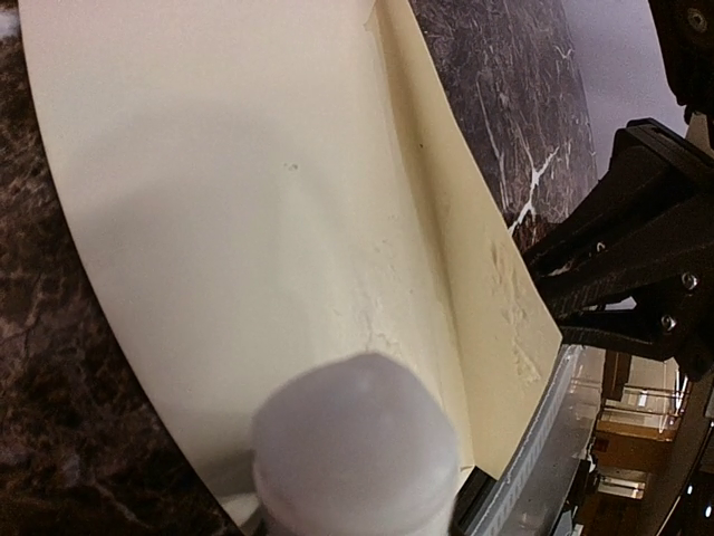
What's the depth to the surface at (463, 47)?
about 16.0 cm
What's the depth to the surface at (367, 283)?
about 10.9 cm
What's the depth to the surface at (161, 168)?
about 6.6 cm
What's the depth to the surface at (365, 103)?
about 10.5 cm
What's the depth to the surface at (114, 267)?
about 6.0 cm
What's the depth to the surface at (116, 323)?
about 6.1 cm
